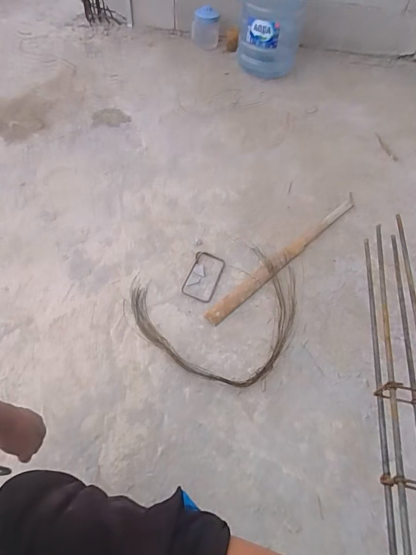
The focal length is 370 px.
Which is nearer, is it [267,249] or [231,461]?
[231,461]

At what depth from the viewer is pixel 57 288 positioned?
1082 millimetres

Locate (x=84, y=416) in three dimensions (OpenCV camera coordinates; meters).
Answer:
(-0.273, 0.307, 0.825)

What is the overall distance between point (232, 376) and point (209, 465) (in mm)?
192

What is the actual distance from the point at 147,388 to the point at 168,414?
0.267ft

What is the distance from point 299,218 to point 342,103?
94.8 cm

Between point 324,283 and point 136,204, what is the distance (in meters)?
0.706

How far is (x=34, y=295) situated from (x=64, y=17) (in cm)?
213.7

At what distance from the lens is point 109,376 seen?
0.891 metres

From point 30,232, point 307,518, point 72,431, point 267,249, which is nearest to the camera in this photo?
point 307,518

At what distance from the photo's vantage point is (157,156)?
147.7 centimetres

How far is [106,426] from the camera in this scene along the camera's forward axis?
2.657 feet

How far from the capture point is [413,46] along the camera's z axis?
1.985 m

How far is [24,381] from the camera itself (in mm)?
878

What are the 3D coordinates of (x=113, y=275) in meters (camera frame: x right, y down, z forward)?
(-0.280, -0.007, 1.102)

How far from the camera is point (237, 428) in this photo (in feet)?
2.669

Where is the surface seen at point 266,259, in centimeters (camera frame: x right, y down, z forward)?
(17.4, -5.3, 110.7)

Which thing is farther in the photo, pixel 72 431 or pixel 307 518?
pixel 72 431

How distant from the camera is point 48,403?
0.845m

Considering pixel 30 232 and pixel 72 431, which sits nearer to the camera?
pixel 72 431

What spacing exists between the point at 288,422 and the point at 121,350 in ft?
1.423

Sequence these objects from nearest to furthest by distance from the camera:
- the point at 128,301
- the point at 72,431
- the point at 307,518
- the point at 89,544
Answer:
the point at 89,544 < the point at 307,518 < the point at 72,431 < the point at 128,301

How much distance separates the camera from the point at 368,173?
1.377 metres
